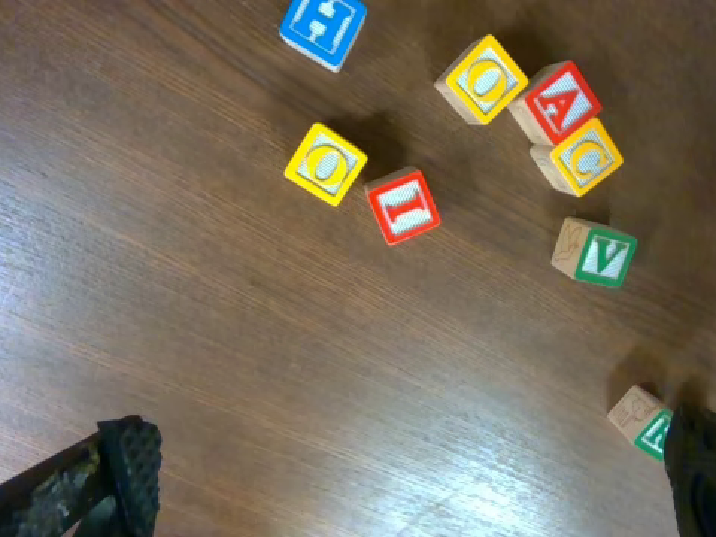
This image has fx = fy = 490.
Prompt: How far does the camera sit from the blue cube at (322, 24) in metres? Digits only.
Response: 0.217

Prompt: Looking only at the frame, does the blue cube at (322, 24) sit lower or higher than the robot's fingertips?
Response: higher

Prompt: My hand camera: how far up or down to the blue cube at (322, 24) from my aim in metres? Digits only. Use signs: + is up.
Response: +0.076

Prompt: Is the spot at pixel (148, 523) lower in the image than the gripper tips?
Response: yes

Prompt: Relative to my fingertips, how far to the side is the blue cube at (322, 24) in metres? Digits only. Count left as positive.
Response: +0.033

